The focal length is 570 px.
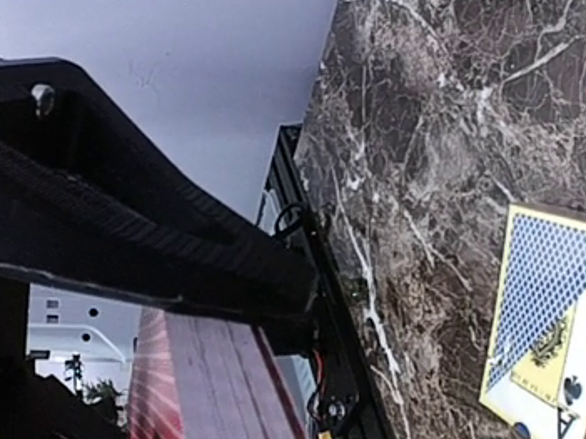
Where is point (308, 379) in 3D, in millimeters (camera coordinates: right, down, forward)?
(13, 138, 479)

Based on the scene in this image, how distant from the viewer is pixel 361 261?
412 millimetres

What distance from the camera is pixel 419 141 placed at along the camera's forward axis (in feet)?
1.09

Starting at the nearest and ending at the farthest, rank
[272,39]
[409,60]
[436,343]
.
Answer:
[436,343]
[409,60]
[272,39]

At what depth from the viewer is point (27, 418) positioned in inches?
5.31

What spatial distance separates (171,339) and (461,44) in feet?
0.87

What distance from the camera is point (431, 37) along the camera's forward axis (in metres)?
0.32

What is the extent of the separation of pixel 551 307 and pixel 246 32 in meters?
0.40

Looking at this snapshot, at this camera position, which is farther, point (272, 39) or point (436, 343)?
point (272, 39)

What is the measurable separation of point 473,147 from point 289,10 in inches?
11.14

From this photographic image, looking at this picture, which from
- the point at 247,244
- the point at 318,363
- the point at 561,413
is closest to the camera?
the point at 247,244

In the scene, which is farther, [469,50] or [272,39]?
[272,39]

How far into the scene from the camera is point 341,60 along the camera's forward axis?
1.481ft

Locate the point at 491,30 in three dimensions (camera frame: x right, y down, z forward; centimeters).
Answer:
(9.9, -9.4, 26.3)

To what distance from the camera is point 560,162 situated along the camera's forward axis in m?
0.22

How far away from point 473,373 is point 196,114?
0.38 meters

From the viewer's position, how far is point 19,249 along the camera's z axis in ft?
0.24

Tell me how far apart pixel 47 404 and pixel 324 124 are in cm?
37.9

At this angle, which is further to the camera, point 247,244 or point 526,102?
point 526,102

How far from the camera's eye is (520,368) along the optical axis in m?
0.21

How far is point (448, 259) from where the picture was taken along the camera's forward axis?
30.4 centimetres

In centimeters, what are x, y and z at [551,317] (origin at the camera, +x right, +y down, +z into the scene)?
(9.7, 3.8, 19.8)

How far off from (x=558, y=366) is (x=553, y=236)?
1.93 inches
